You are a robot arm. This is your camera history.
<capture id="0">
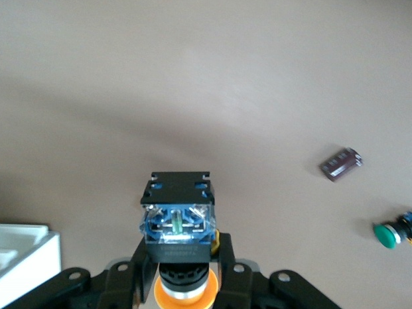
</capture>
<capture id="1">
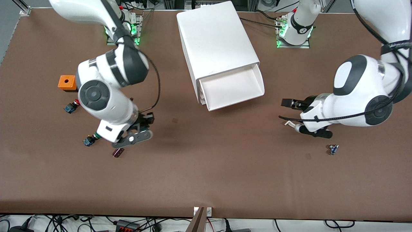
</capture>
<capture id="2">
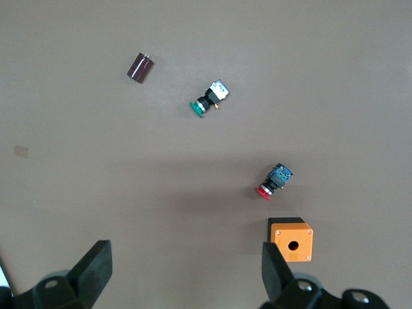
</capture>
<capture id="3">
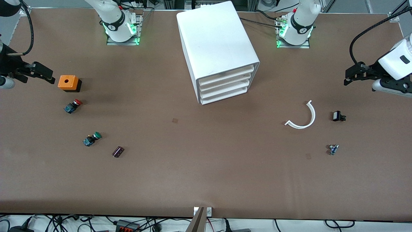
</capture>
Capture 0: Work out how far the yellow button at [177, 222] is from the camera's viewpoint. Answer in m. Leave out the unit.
0.127
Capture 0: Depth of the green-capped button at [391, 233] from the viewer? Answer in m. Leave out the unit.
0.399
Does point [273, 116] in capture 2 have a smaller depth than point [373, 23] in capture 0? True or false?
False.
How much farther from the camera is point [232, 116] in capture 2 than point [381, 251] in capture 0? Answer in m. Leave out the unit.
0.111
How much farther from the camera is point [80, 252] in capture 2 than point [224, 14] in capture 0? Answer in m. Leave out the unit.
0.226
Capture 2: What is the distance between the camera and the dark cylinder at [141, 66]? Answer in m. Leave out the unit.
0.502
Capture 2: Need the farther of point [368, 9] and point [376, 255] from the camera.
point [376, 255]
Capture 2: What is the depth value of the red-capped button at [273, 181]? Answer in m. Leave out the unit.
0.540
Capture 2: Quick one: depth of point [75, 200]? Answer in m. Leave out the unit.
0.572
